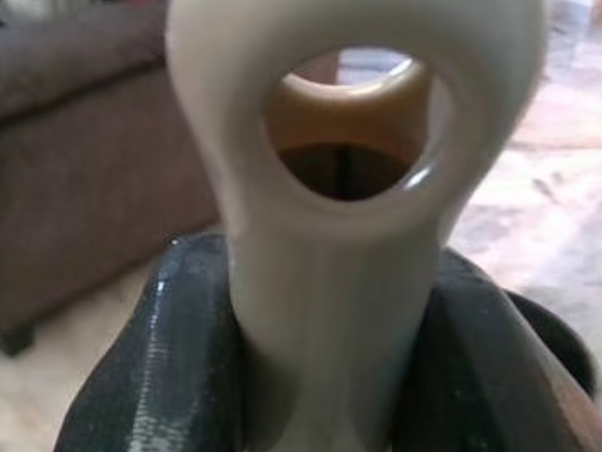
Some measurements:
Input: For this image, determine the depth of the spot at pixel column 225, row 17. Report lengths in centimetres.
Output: 6.7 cm
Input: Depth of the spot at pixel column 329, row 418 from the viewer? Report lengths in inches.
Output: 3.2 in
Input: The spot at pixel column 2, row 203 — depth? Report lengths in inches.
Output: 38.1 in
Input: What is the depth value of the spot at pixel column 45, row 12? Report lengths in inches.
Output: 48.1 in
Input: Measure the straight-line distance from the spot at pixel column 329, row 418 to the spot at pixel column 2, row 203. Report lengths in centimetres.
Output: 98.8 cm
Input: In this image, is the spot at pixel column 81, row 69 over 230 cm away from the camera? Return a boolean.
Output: False
